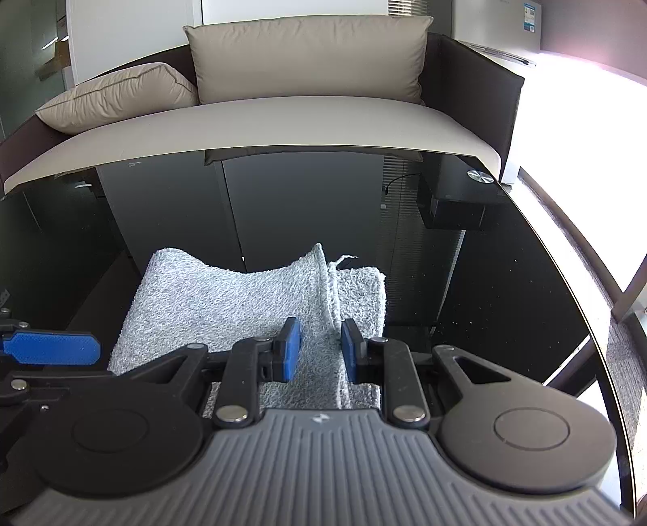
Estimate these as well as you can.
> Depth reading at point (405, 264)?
229 mm.
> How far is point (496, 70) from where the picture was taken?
531 mm.
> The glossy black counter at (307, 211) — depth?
292 mm.
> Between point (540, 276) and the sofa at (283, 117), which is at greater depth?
The sofa at (283, 117).
